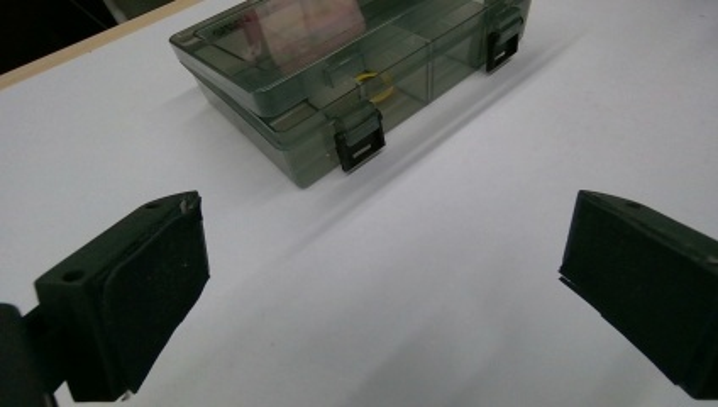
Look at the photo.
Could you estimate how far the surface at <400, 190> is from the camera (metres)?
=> 0.188 m.
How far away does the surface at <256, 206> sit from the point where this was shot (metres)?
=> 0.195 m.
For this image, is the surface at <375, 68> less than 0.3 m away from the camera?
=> Yes.
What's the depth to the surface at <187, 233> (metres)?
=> 0.083 m.
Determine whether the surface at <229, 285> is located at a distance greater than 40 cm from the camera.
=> No.
